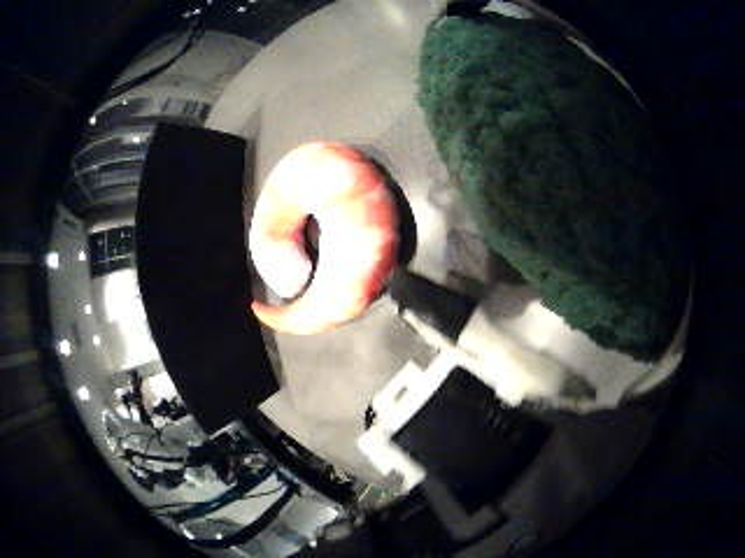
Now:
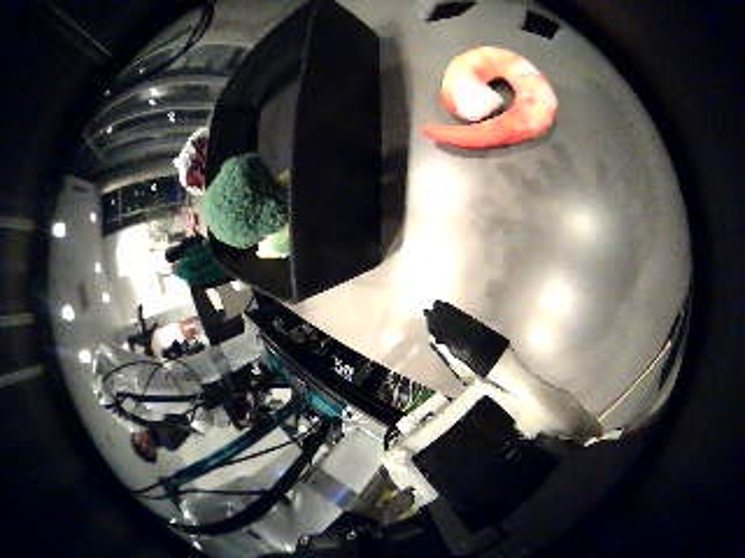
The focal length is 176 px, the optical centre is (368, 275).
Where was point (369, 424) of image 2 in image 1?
[313, 491]
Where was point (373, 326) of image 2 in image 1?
[295, 427]
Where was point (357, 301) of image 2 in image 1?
[278, 407]
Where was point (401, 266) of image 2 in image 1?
[292, 396]
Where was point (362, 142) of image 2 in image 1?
[222, 314]
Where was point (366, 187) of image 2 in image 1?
[239, 347]
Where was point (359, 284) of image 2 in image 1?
[275, 397]
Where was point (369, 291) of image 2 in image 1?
[282, 404]
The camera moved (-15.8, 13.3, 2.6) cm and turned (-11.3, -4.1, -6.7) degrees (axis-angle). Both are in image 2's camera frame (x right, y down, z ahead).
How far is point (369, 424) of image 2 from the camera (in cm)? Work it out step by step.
Same point in image 1: (313, 491)
Lens distortion: too large to triangulate
Depth by eye ≈ 26.8 cm
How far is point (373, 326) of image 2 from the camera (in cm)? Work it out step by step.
Same point in image 1: (295, 427)
Lens distortion: too large to triangulate
Depth by eye ≈ 28.5 cm
